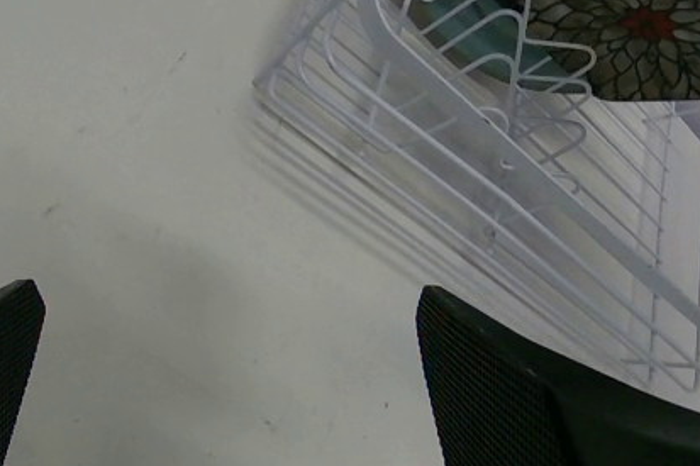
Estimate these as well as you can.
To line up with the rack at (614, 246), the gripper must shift right.
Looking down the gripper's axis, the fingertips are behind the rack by 4.3 inches.
